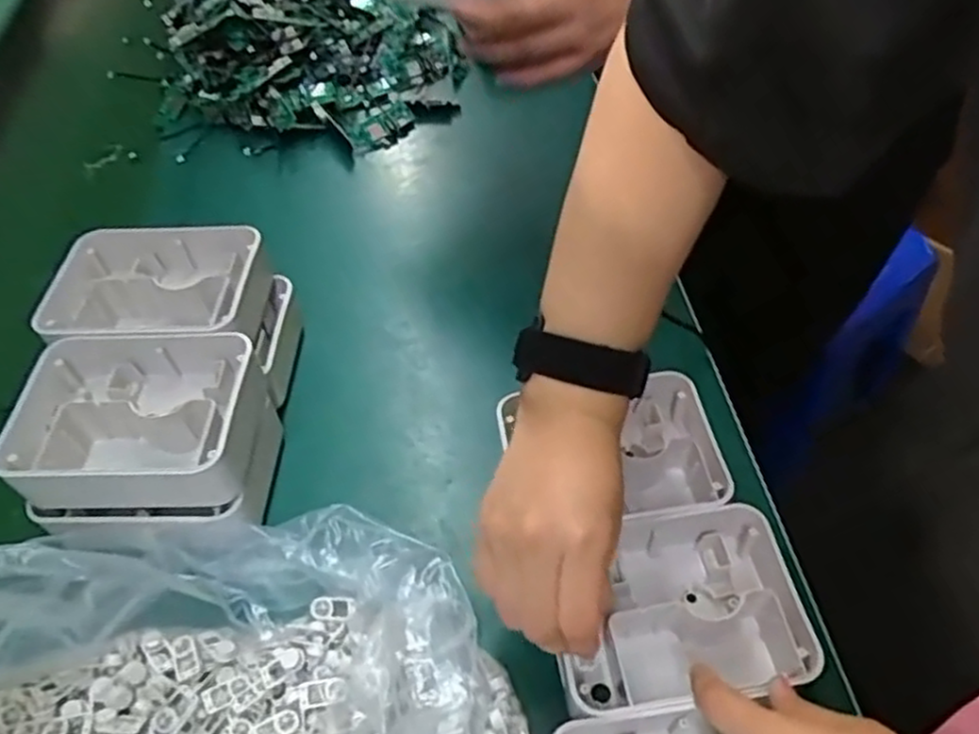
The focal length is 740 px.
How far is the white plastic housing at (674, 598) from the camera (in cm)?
40.4
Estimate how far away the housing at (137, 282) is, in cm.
49.5
